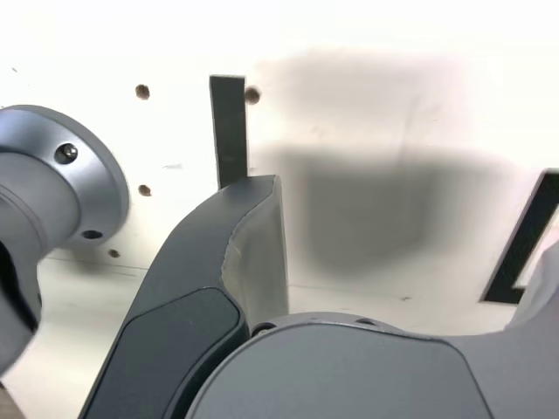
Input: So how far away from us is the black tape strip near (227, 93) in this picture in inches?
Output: 7.5 inches
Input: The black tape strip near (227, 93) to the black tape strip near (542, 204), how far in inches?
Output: 7.8 inches
